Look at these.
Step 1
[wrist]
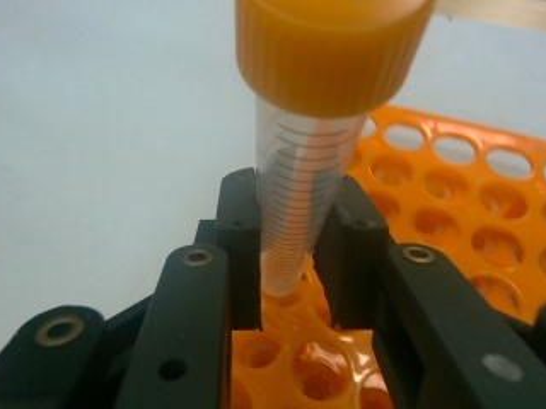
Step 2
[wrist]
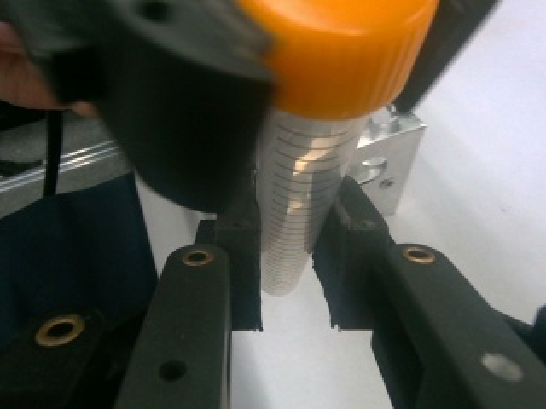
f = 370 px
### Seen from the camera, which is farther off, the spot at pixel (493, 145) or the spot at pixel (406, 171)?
the spot at pixel (493, 145)

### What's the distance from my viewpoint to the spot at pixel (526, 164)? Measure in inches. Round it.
10 in

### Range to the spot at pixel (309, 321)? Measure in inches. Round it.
8 in

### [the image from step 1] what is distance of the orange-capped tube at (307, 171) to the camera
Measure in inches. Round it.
3 in

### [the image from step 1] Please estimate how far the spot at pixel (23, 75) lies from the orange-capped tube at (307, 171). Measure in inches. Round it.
13 in

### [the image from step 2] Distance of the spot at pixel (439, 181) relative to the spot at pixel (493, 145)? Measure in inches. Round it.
2 in

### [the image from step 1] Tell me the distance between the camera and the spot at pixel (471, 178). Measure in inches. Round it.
6 in

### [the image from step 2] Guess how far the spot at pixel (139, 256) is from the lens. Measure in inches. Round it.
11 in

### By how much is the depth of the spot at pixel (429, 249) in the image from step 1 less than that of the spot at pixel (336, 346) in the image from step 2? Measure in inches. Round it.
4 in

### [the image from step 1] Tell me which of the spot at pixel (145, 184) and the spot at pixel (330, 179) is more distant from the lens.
the spot at pixel (145, 184)

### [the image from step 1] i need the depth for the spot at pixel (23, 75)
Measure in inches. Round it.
12 in

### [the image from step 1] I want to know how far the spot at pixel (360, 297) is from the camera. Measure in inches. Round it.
3 in

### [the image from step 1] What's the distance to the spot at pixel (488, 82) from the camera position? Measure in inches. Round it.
11 in

